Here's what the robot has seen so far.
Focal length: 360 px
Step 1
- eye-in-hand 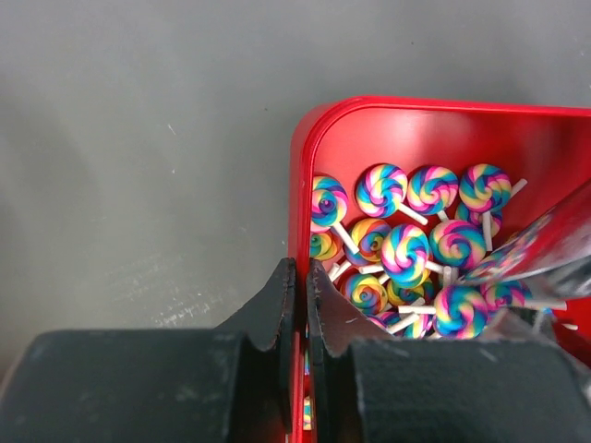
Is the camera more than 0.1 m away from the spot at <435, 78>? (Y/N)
Y.
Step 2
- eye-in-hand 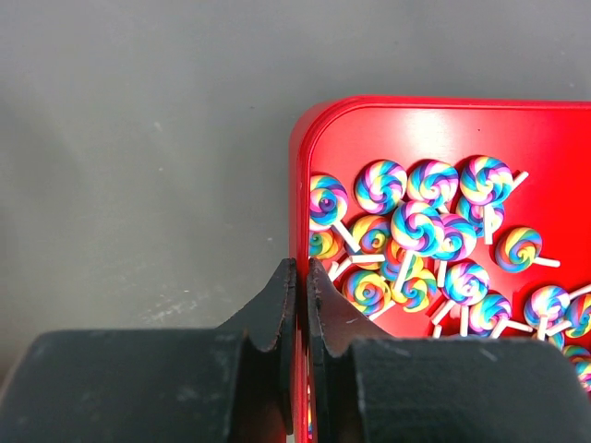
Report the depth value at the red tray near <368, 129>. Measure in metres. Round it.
0.17 m.
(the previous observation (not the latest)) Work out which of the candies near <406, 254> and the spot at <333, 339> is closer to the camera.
The spot at <333, 339>.
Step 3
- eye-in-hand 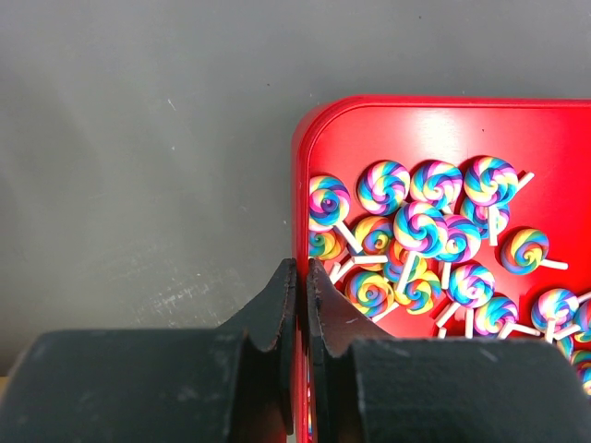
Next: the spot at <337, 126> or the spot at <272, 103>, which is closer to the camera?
The spot at <337, 126>.
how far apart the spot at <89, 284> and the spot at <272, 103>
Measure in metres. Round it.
0.15 m.
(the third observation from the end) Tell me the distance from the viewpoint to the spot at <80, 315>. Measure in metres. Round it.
0.21 m.
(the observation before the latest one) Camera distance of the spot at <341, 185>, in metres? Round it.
0.17 m.
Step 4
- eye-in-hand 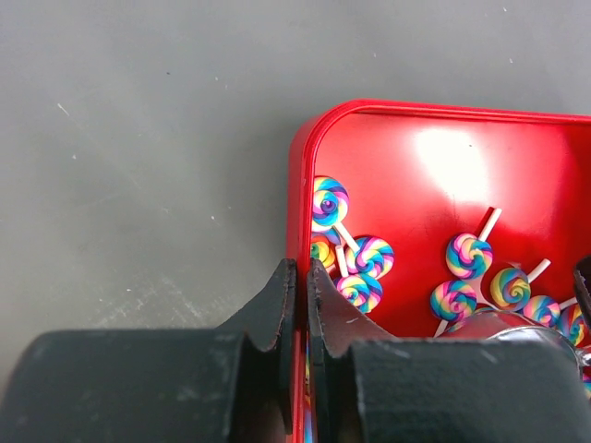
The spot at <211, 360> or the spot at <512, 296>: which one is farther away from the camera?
The spot at <512, 296>.
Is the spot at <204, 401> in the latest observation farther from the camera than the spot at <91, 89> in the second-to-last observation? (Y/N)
N.
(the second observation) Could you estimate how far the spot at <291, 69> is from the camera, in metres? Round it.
0.20 m.
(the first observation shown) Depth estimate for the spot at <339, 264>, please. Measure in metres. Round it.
0.19 m.
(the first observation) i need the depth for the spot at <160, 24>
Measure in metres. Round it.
0.19 m.
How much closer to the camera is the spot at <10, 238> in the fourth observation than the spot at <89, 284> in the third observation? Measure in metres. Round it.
0.03 m.
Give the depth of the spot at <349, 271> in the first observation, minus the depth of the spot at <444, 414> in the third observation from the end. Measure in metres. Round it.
0.16 m.
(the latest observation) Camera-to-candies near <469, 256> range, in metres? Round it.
0.19 m.
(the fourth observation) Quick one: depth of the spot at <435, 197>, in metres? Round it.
0.19 m.
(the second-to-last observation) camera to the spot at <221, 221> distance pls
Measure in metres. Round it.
0.20 m.
